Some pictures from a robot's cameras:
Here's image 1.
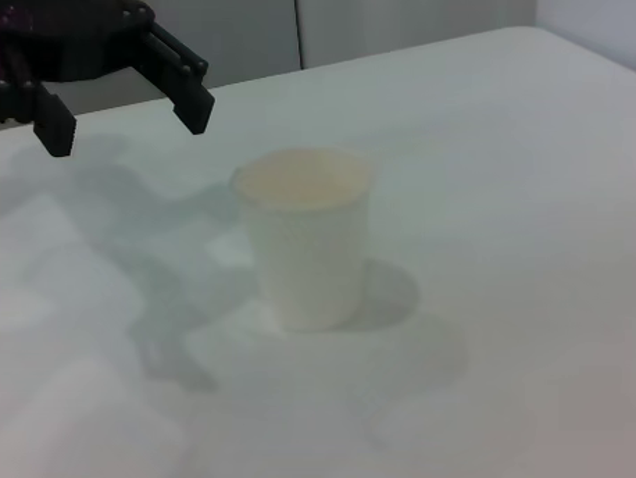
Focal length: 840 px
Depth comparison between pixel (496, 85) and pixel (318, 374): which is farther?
Pixel (496, 85)

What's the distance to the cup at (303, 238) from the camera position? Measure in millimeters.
Around 412 millimeters

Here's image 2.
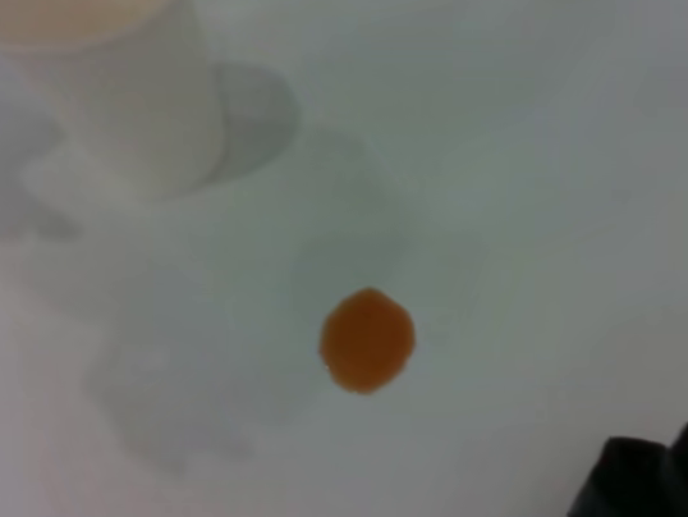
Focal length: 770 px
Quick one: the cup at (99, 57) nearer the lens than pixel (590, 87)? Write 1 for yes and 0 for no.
1

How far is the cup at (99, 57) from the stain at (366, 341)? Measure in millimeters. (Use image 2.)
Around 125 millimeters

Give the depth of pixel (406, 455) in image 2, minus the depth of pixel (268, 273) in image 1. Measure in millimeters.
-199 millimeters

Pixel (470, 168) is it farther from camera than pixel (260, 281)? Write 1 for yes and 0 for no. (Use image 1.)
1

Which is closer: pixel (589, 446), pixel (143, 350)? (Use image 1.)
Pixel (589, 446)

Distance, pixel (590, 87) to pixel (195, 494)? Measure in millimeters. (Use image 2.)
Around 214 millimeters

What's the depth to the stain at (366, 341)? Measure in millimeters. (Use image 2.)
Around 262 millimeters

